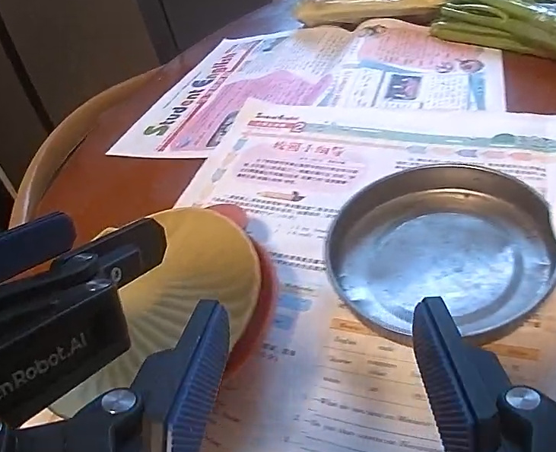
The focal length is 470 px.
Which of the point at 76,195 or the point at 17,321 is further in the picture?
the point at 76,195

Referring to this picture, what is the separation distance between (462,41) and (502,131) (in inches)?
7.15

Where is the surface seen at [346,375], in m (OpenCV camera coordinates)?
(0.034, 0.077, 0.228)

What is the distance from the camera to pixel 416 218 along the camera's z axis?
29.1 cm

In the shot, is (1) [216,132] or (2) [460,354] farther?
(1) [216,132]

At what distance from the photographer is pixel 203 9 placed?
3.490ft

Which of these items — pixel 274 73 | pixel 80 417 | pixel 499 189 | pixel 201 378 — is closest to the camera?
pixel 80 417

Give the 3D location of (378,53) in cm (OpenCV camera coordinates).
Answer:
(10.4, -18.2, 46.1)

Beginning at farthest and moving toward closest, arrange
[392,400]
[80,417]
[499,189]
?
1. [499,189]
2. [392,400]
3. [80,417]

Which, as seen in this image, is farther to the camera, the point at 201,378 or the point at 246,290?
the point at 246,290

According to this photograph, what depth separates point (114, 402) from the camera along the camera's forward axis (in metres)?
0.081

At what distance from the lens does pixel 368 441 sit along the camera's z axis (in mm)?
200

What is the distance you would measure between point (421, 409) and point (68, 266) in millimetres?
167

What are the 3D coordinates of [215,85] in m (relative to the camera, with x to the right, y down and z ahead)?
(-0.074, -0.160, 0.518)

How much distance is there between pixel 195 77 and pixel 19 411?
51.7cm

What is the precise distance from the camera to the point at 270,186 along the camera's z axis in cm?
35.3

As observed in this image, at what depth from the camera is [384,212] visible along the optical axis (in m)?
0.301

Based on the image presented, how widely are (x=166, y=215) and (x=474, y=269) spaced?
0.196 meters

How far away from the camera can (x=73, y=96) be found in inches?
43.06

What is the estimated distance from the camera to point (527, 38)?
0.392 meters

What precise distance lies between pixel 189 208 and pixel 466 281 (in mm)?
174

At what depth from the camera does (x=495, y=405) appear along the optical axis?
75 mm

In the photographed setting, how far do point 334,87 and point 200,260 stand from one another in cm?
23.5
